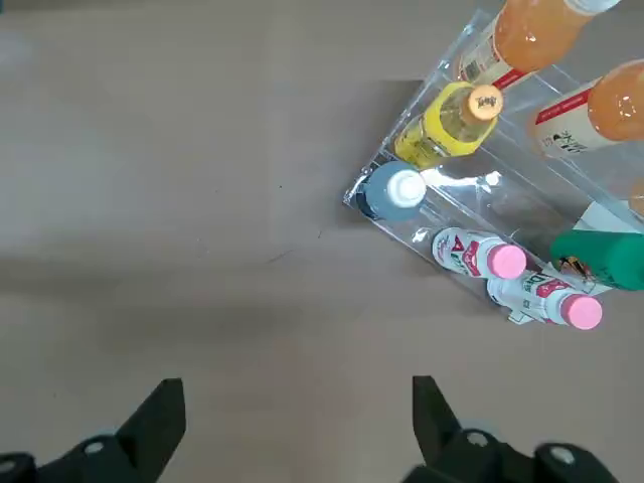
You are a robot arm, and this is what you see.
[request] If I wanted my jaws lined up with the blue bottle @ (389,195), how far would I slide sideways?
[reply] right: 7.8 cm
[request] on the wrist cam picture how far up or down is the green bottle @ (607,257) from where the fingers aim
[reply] up: 0.6 cm
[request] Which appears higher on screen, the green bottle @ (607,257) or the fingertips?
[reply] the green bottle @ (607,257)
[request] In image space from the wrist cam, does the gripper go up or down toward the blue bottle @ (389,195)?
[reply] up
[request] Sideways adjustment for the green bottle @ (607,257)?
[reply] right: 32.7 cm
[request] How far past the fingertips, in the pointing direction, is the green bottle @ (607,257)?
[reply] about 28.3 cm
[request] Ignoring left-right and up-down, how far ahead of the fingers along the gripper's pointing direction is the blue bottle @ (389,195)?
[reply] about 26.6 cm
